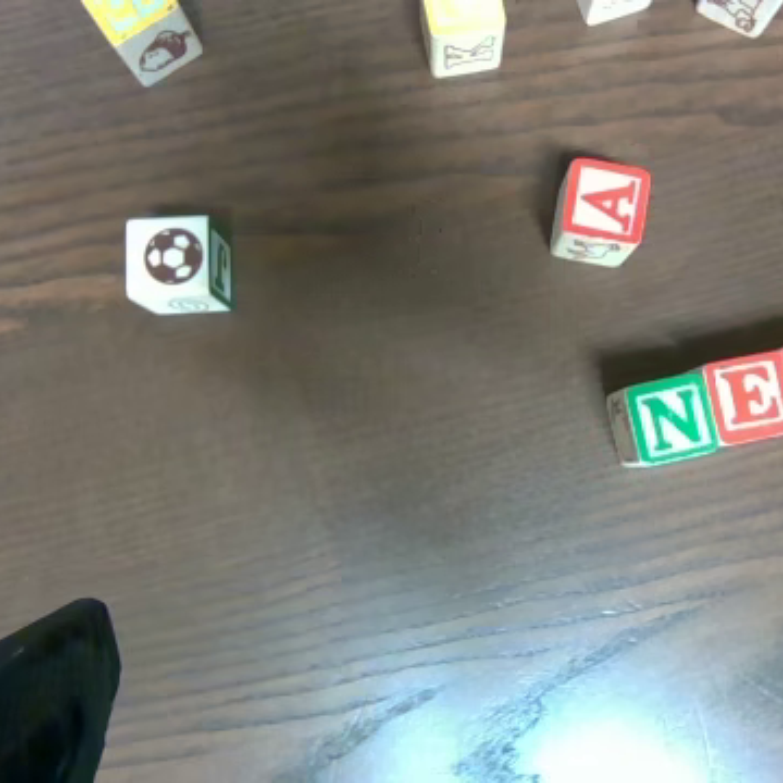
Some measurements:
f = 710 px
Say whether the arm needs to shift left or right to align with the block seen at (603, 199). Right.
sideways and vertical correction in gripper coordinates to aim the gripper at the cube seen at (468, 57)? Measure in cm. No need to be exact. Right 1 centimetre; up 7 centimetres.
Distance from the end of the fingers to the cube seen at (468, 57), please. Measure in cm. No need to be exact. Approx. 25 centimetres.
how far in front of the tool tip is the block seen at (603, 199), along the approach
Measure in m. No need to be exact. Approx. 0.19 metres.
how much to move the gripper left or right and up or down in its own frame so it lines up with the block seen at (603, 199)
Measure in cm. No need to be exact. Right 6 centimetres; up 2 centimetres.
